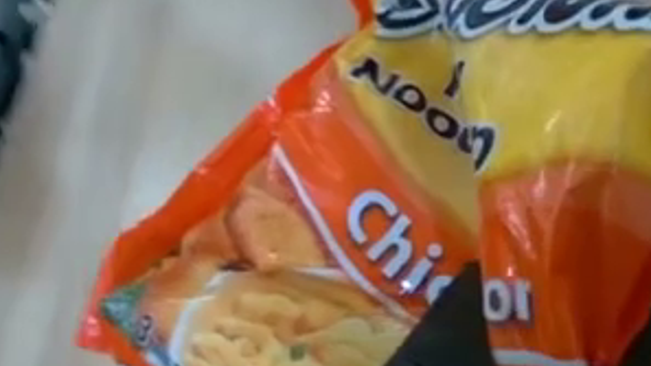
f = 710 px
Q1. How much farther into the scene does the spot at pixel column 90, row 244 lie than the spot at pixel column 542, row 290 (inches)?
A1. 6.8 inches

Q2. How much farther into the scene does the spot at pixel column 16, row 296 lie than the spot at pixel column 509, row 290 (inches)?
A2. 7.2 inches

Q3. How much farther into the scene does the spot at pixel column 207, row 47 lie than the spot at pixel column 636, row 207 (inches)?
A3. 7.3 inches

